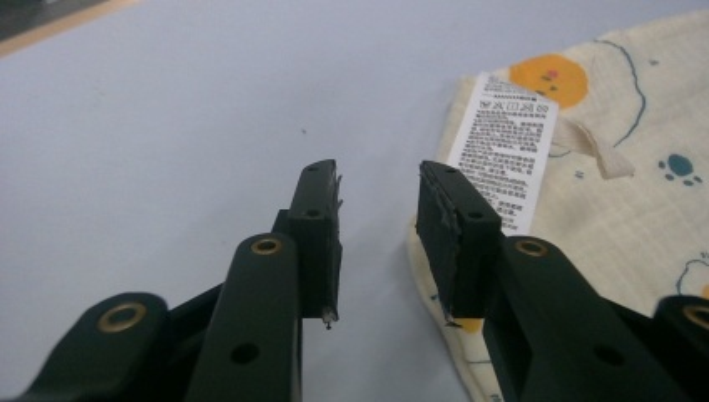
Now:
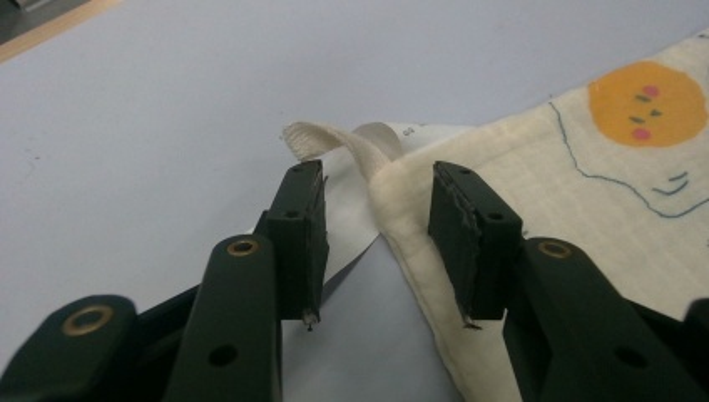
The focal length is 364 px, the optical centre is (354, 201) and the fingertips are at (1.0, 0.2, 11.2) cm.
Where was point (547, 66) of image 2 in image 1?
[484, 52]
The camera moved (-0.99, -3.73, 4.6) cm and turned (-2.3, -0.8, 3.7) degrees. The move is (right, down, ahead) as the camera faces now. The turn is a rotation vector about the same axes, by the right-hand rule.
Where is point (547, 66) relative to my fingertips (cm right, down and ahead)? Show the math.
Same point in image 1: (484, 52)
Lens distortion: small
Corrected for the turn = (484, 52) rotated by (2.3, 0.8, -3.7) degrees = (482, 25)
Shift in x = 482 − 547 = -65 px
Pixels from centre = 482 − 354 = 128 px
Depth = (focal length × move right − pixels from centre × move ahead) / shift = (364 × (-0.99) − 128 × 4.6) / (-65) = (-360.36 − 588.8) / (-65) = -949.16 / (-65) = 14.6 cm
Right of the camera = (x − centre x) × depth / focal length = (547 − 354) × 14.6 / 364 = 7.7 cm
Down from the camera = (y − centre y) × depth / focal length = (66 − 201) × 14.6 / 364 = -5.4 cm
From the fingertips = (right, down, depth) − fingertips = (7.7, -5.4, 14.6) − (1.0, 0.2, 11.2) = (6.7, -5.6, 3.4) cm
If I closed now, would that point be between the fingertips? no
